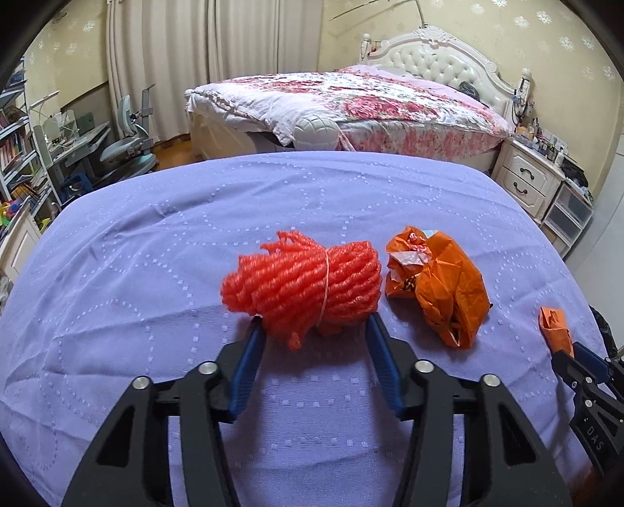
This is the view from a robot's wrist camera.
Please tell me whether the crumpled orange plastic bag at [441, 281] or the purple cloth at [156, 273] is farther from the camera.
The purple cloth
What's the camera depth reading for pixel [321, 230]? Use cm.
~18.9cm
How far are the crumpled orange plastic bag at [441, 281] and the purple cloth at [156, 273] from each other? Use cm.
~19.1cm
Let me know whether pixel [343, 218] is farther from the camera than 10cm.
Yes
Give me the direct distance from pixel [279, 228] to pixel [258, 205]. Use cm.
~4.1cm
